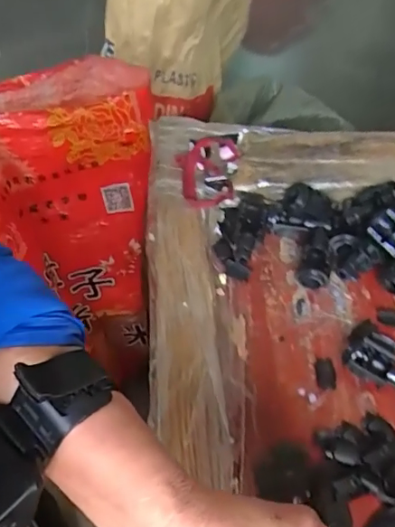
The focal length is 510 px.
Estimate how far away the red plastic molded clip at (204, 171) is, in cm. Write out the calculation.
Edge pixels: (208, 136), (208, 207)
True size ≈ 6.1 cm
Size in the image = 207 − 136 = 71 px
Distance = focal length × true size ÷ size in the image = 510 × 6.1 ÷ 71 = 43.8 cm
